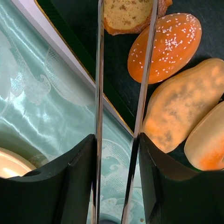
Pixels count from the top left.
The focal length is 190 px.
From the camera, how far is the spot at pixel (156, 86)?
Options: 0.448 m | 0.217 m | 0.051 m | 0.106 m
0.217 m
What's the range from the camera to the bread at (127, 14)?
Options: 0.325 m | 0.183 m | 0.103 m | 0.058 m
0.183 m
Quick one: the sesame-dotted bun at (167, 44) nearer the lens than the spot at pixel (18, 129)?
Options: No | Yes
Yes
